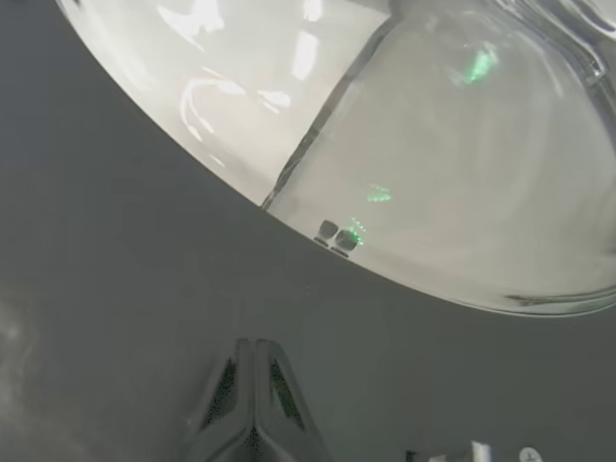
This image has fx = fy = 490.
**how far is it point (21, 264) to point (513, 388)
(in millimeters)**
130

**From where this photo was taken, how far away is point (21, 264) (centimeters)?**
9.5

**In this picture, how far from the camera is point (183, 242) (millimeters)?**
116

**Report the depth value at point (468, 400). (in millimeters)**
132

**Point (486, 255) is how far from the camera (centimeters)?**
17.9

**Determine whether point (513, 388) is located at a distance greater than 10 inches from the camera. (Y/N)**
N

